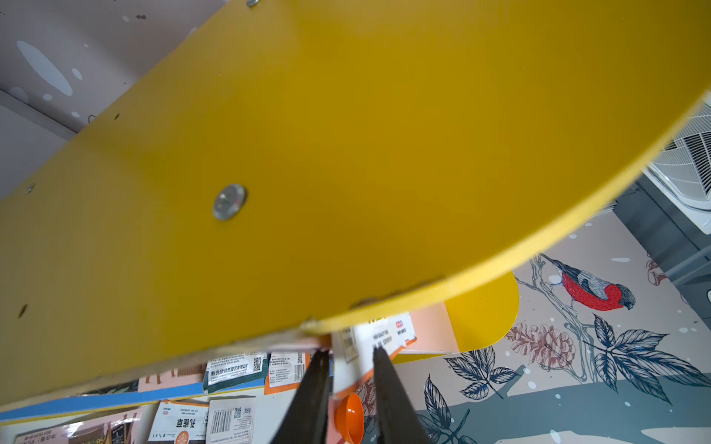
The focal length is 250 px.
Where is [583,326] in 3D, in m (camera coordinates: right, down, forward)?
(0.636, 0.283, 0.683)

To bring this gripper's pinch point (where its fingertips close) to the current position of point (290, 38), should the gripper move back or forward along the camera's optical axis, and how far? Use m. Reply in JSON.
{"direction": "forward", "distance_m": 0.020}

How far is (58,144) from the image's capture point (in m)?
0.363

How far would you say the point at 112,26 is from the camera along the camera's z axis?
0.316m

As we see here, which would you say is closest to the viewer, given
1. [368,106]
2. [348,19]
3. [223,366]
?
[368,106]

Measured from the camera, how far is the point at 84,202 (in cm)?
14.7

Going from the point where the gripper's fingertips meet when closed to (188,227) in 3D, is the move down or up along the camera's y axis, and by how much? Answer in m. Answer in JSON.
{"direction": "up", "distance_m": 0.047}

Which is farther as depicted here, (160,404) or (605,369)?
(605,369)

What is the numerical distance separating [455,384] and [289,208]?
907 millimetres

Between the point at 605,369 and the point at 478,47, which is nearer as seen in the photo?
the point at 478,47

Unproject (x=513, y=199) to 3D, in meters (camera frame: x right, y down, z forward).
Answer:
(0.029, -0.003, 0.045)

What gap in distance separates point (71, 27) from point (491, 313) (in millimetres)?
727

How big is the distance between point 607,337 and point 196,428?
37.52 inches

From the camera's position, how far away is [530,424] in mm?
653

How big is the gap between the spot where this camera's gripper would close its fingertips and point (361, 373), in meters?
0.012

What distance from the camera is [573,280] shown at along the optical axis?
2.408ft

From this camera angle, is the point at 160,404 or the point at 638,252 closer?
the point at 160,404

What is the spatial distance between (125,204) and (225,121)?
0.209 feet

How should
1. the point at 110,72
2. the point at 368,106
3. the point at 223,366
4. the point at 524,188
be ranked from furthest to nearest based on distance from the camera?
the point at 110,72
the point at 223,366
the point at 368,106
the point at 524,188

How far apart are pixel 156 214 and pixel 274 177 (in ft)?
0.206

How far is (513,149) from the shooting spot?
4.8cm

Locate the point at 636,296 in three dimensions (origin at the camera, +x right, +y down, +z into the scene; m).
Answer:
(0.755, 0.198, 0.660)

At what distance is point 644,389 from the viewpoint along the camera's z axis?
590 millimetres

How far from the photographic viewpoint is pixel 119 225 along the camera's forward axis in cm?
11.4

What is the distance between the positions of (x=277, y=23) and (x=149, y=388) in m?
0.318

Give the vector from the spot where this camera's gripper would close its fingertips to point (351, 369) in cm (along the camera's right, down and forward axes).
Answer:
(0.0, 0.5, 0.1)

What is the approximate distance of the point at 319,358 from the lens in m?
0.085
